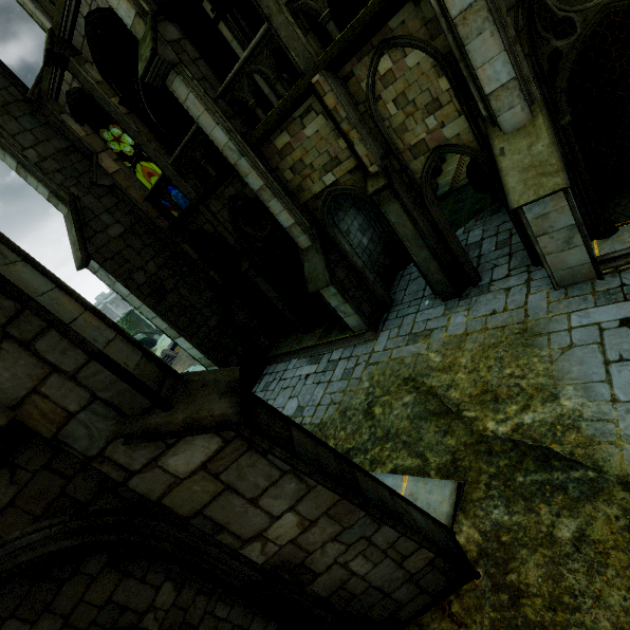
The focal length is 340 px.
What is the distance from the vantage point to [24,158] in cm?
1078

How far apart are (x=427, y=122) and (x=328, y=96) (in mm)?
2243

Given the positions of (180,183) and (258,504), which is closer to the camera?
(258,504)

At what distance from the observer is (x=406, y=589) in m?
4.23

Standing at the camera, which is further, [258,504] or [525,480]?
[525,480]

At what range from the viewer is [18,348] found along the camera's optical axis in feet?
8.13

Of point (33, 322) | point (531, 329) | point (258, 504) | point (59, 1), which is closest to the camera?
point (33, 322)

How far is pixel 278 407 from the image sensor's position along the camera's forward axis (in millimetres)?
11763

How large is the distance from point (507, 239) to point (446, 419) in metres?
6.37

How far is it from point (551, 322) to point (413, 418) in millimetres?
3512

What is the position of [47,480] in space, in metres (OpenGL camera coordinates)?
(-2.28, -1.42, -2.93)

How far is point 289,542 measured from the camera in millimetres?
3582

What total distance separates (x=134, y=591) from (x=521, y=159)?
8.50m

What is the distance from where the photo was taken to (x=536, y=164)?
610cm

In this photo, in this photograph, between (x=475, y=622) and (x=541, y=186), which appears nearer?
(x=475, y=622)

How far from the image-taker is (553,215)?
6493 millimetres

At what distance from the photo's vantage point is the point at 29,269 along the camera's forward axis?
2.72 m

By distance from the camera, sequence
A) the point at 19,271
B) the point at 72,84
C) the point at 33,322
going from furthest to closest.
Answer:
the point at 72,84, the point at 19,271, the point at 33,322

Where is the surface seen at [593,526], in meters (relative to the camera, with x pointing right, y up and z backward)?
(3.53, -2.68, -4.12)

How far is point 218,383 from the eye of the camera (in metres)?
3.27

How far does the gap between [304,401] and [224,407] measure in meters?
8.33

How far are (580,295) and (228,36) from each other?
11.8 metres

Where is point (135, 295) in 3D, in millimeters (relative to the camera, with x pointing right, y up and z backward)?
(-6231, 664, -12028)
